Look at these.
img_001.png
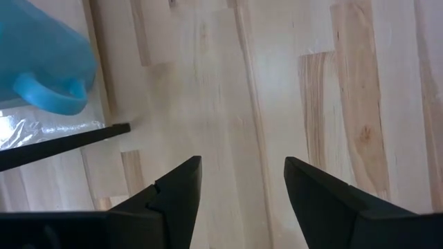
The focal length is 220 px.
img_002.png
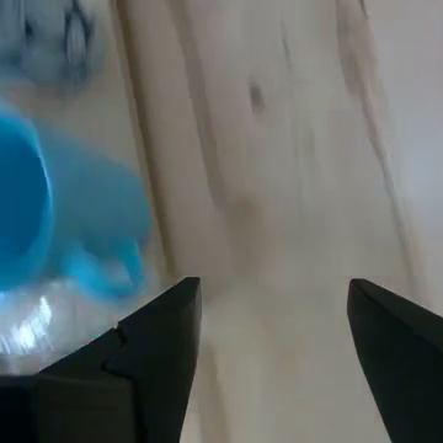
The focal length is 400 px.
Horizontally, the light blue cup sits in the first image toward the left.
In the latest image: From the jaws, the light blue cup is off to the left as seen in the photo.
